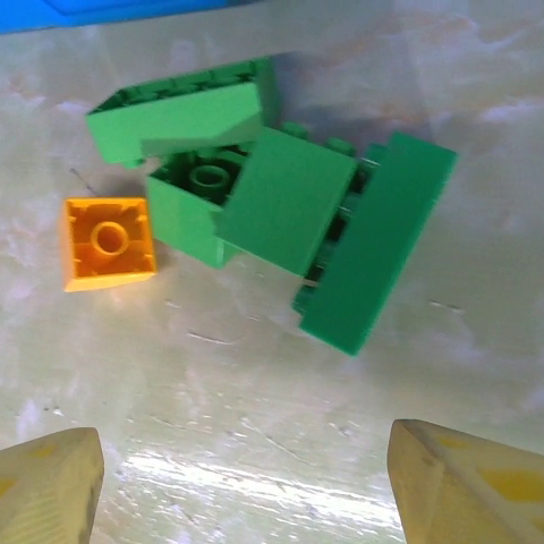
If a laser pointer's dot moved from the orange block at (105, 235) to the green lego at (219, 107) on a screen displaying this picture, would it travel left or right?
1. left
2. right
2.
If the image gets a direction arrow showing which way the gripper must move to reach the orange block at (105, 235), does it point left or right?
1. right
2. left
2.
Looking from the bottom of the picture upward, is the orange block at (105, 235) seen later than the green lego at (219, 107)?
1. yes
2. no
2.
